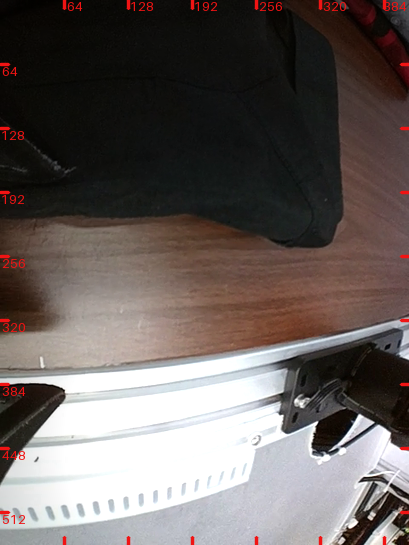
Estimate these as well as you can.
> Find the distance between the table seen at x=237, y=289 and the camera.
170 mm
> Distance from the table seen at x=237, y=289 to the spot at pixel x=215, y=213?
51 mm
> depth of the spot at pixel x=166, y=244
146 mm
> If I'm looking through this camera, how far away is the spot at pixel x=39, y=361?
125 mm
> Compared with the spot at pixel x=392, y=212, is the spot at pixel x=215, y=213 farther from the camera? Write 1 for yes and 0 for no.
0
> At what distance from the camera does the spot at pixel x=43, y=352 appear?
125 mm
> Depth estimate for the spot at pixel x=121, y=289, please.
140 mm
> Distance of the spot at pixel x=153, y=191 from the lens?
122 mm
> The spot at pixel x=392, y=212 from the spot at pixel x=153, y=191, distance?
260 mm
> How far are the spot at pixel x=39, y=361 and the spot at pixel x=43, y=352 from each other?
5 mm
